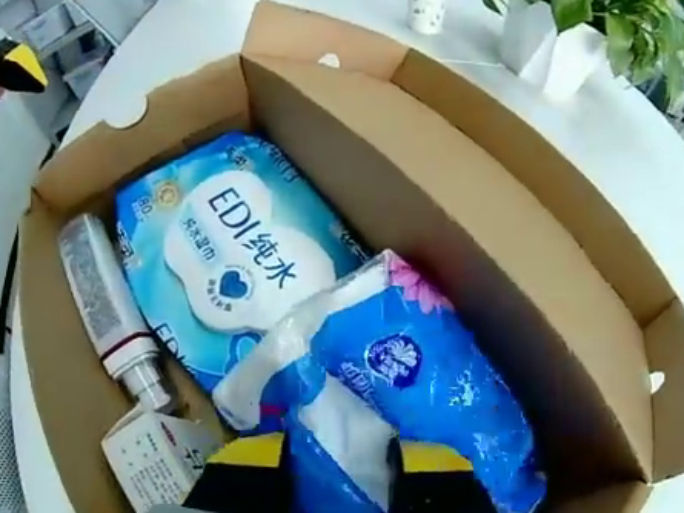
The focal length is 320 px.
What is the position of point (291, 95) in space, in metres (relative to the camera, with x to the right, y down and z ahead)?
(-0.025, -0.080, 0.146)

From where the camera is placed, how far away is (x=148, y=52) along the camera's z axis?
396 mm

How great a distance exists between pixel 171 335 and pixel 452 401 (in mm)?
132

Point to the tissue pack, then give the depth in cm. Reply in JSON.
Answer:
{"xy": [411, 381], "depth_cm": 9.7}

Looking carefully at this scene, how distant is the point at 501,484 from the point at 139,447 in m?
0.126

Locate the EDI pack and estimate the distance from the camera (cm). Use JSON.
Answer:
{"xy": [237, 266], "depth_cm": 15.9}

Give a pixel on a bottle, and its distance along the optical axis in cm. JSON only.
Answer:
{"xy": [108, 312], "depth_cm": 12.7}

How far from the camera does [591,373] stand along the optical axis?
74 millimetres

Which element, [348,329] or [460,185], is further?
[460,185]

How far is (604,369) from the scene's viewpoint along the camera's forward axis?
0.081 m

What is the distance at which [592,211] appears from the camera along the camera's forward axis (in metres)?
0.175

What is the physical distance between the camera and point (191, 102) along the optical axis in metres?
0.168

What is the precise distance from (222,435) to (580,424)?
0.499 ft

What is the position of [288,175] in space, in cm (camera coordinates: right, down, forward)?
(-3.1, -4.8, 18.6)

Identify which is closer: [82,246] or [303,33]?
[82,246]

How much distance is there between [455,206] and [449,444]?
3.18 inches

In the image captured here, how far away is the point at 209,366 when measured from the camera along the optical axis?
0.138 metres

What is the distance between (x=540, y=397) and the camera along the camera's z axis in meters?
0.093

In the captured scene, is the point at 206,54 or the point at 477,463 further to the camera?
the point at 206,54

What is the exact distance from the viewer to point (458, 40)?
0.406 metres
